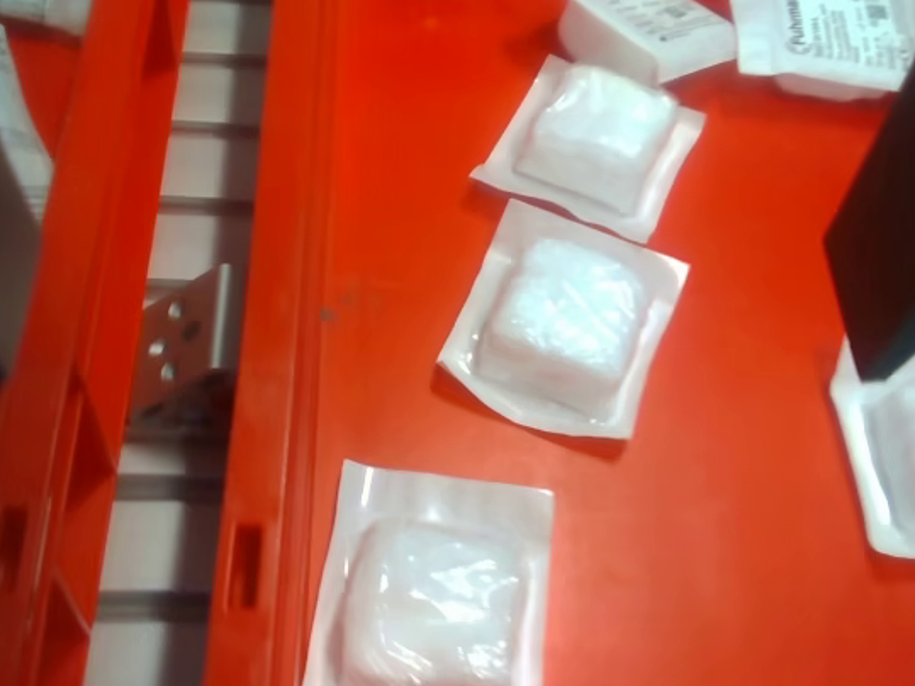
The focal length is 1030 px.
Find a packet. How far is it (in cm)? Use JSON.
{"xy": [430, 607], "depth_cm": 29.3}
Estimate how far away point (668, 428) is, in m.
0.361
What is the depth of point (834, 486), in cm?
35.5
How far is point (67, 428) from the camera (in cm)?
26.7
